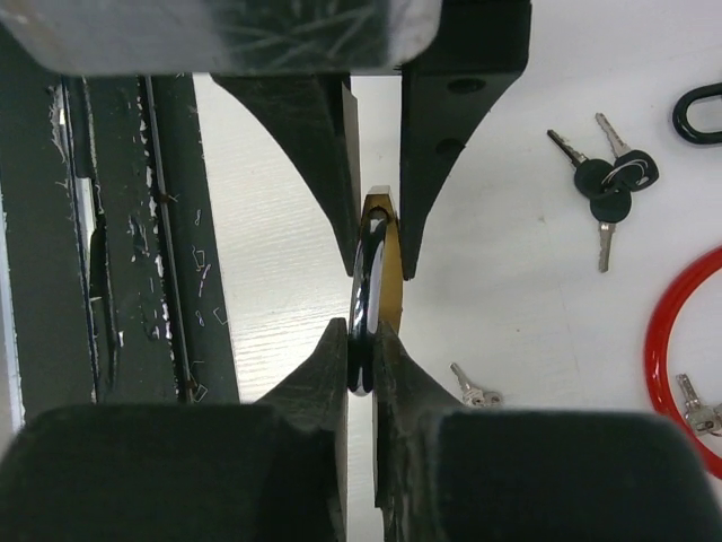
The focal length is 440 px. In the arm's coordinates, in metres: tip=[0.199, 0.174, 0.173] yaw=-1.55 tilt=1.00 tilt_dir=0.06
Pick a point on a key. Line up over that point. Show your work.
Key: at (640, 168)
Spot straight below the gripper: (381, 331)
Gap right in the picture ≈ 0.180 m
Gap up in the picture ≈ 0.110 m
Picture right, in the arm's axes = (cos(yaw), sin(yaw)) = (cos(-1.55), sin(-1.55)) = (0.021, -1.000)
Picture up, in the arm's axes = (-sin(yaw), cos(yaw)) = (1.000, 0.021)
Move = gap right * picture right + gap up * picture up = 0.180 * (0.021, -1.000) + 0.110 * (1.000, 0.021) = (0.114, -0.178) m
New position = tip + move = (0.199, 0.174) + (0.114, -0.178) = (0.313, -0.004) m
Length of the move = sqrt(0.114^2 + (-0.178)^2) = 0.211 m
Lined up before the move (within 0.02 m)? 0.211 >= 0.02, so no
